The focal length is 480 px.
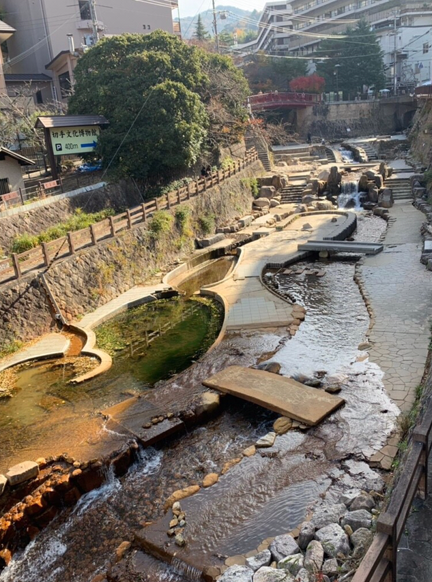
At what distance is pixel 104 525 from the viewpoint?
27.3ft

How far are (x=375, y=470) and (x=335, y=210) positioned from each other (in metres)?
23.1

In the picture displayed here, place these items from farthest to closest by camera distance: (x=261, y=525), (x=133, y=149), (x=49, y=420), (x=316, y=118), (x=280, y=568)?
(x=316, y=118), (x=133, y=149), (x=49, y=420), (x=261, y=525), (x=280, y=568)

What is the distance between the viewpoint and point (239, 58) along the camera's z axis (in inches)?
2671

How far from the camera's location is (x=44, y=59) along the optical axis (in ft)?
134

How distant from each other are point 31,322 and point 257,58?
199ft

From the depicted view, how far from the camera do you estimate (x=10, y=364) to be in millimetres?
13788

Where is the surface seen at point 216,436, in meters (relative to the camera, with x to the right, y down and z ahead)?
(0.00, 3.16, 10.35)

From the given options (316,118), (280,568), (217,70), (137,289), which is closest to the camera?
(280,568)

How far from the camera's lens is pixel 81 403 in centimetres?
1178

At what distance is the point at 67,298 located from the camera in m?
17.2

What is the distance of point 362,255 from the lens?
69.0 ft

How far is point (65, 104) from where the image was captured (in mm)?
36969

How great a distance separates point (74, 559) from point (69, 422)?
3621 mm

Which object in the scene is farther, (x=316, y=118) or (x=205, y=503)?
(x=316, y=118)

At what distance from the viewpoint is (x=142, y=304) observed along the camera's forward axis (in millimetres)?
18470

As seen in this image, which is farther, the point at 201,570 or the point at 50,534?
the point at 50,534

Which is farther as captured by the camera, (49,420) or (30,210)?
(30,210)

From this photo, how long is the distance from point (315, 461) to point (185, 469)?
252 cm

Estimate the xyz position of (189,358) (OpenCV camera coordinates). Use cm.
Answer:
(-79, 201, 1416)

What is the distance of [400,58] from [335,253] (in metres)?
56.2

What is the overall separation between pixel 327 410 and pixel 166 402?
3.78 m

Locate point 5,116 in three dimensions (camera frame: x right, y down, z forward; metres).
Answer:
(-12.26, -10.16, 28.16)
